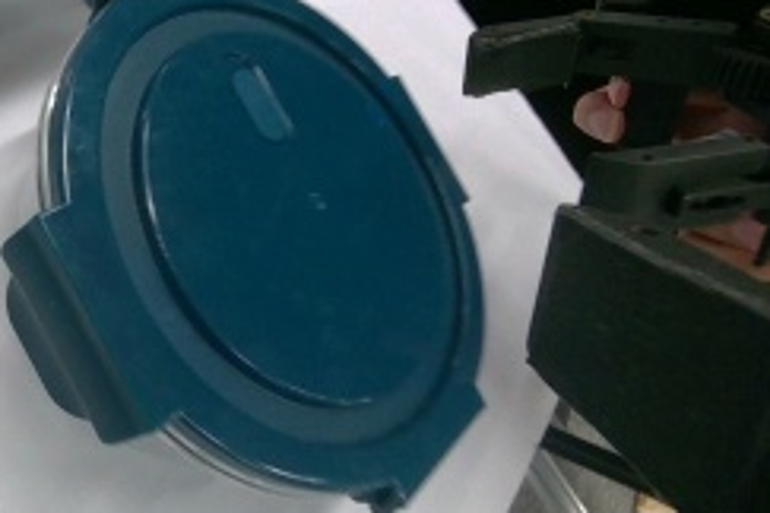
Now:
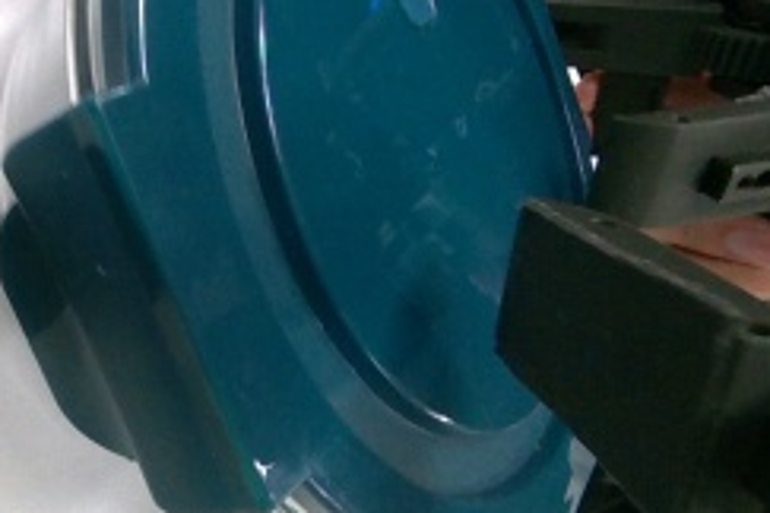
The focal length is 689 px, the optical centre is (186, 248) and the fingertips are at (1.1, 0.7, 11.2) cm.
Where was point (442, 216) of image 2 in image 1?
[298, 261]
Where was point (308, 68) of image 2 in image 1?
[183, 179]
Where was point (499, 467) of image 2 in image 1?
[363, 430]
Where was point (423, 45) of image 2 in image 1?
[280, 153]
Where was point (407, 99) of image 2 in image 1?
[266, 189]
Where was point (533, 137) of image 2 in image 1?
[389, 199]
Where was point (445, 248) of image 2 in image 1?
[299, 281]
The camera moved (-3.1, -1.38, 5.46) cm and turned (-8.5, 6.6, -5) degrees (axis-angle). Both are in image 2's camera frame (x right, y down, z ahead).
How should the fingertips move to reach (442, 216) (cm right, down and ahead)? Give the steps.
Same point in image 1: (298, 261)
Lens distortion: small
Corrected for the turn = (298, 261) rotated by (8.5, -6.6, 5) degrees = (221, 165)
Parallax in x = 221 - 442 = -221 px
Pixels from centre = 221 - 186 = 35 px
Depth = (focal length * move right - pixels from centre * move ahead) / parallax = (689 * (-3.1) - 35 * 5.46) / (-221) = (-2135.9 - 191.1) / (-221) = -2327 / (-221) = 10.5 cm
Right of the camera = (x - centre x) * depth / focal length = (442 - 186) * 10.5 / 689 = 3.9 cm
Down from the camera = (y - centre y) * depth / focal length = (216 - 248) * 10.5 / 689 = -0.5 cm
Offset = (right, down, depth) - fingertips = (3.9, -0.5, 10.5) - (1.1, 0.7, 11.2) = (2.8, -1.2, -0.7) cm
Between the fingers? maybe
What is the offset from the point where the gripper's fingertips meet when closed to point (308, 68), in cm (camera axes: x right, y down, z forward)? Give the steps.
Same point in image 1: (183, 179)
Lens distortion: small
Corrected for the turn = (183, 179) rotated by (8.5, -6.6, 5) degrees = (113, 69)
Parallax in x = 113 - 308 = -195 px
Pixels from centre = 113 - 186 = -73 px
Depth = (focal length * move right - pixels from centre * move ahead) / parallax = (689 * (-3.1) - (-73) * 5.46) / (-195) = (-2135.9 - (-398.58)) / (-195) = -1737.32 / (-195) = 8.9 cm
Right of the camera = (x - centre x) * depth / focal length = (308 - 186) * 8.9 / 689 = 1.6 cm
Down from the camera = (y - centre y) * depth / focal length = (68 - 248) * 8.9 / 689 = -2.3 cm
Offset = (right, down, depth) - fingertips = (1.6, -2.3, 8.9) - (1.1, 0.7, 11.2) = (0.5, -3.0, -2.3) cm
Between the fingers? no
